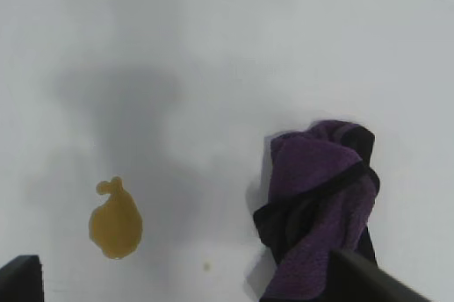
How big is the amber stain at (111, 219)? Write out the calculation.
Actual size ~ 5.6 cm
Edge pixels: (96, 185), (128, 255)
Size in pixels = sqrt((128 - 96)**2 + (255 - 185)**2) = 77 px
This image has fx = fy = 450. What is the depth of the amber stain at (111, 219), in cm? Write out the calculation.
Distance = focal length * actual size / size in pixels = 450 * 5.6 / 77 = 32.7 cm
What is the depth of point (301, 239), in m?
0.254
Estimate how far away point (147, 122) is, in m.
0.324
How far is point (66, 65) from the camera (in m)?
0.353
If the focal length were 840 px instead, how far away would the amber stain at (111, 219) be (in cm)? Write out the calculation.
Distance = focal length * actual size / size in pixels = 840 * 5.6 / 77 = 61.1 cm
